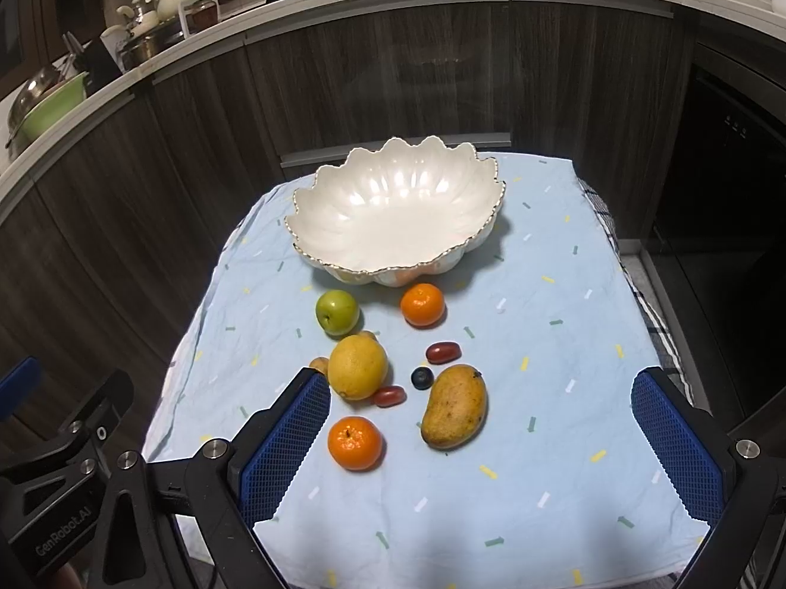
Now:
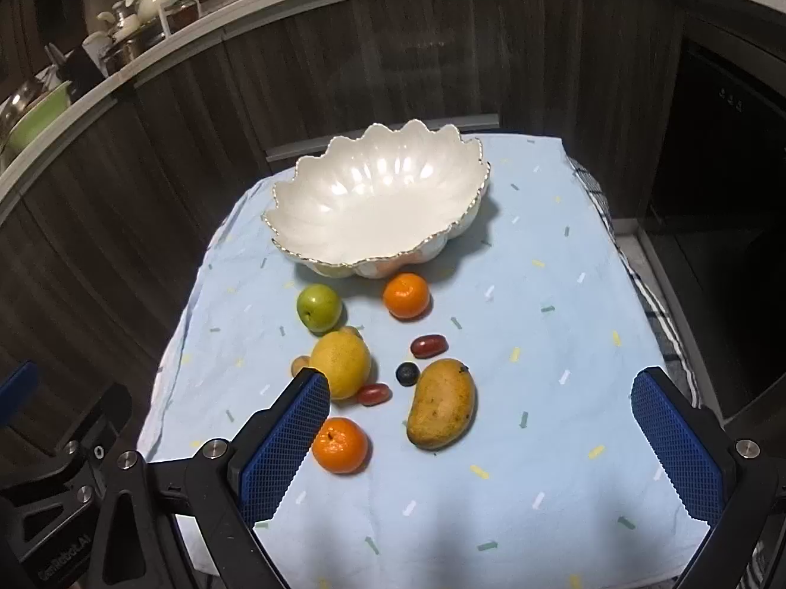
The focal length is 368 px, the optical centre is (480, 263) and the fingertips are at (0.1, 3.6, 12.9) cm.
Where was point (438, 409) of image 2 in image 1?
[452, 411]
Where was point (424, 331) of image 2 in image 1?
[439, 339]
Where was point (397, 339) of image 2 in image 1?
[413, 344]
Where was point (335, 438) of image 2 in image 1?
[353, 436]
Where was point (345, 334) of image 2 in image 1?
[363, 338]
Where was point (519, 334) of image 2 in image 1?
[528, 345]
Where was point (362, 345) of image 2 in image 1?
[380, 348]
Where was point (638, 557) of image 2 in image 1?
[636, 555]
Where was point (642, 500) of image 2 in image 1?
[641, 501]
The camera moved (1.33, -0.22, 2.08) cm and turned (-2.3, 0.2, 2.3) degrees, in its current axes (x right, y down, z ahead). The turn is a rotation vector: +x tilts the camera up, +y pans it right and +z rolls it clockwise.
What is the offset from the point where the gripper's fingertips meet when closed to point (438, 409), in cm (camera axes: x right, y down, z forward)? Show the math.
In image 1: (452, 411)
Lens distortion: too large to triangulate
Estimated depth ≈ 25.9 cm
Right of the camera ≈ -3.2 cm
Down from the camera ≈ 11.0 cm
From the fingertips = (right, down, depth) - fingertips = (-3.2, 11.0, 25.9) - (0.1, 3.6, 12.9) = (-3.3, 7.4, 13.0) cm
Between the fingers? no
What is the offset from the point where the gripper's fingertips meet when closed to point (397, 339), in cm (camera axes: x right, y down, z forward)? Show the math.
In image 1: (413, 344)
Lens distortion: small
Corrected for the turn = (413, 344) rotated by (2.3, -0.2, -2.3) degrees = (415, 331)
Disparity in x = 415 - 397 = 18 px
Pixels from centre = 415 - 480 = -65 px
Depth = (focal length · move right - pixels from centre · move ahead) / disparity = (368 · 1.33 - (-65) · 2.08) / 18 = (489.44 - (-135.2)) / 18 = 624.64 / 18 = 34.7 cm
Right of the camera ≈ -8.0 cm
Down from the camera ≈ 7.4 cm
From the fingertips = (right, down, depth) - fingertips = (-8.0, 7.4, 34.7) - (0.1, 3.6, 12.9) = (-8.1, 3.8, 21.8) cm
Between the fingers? no
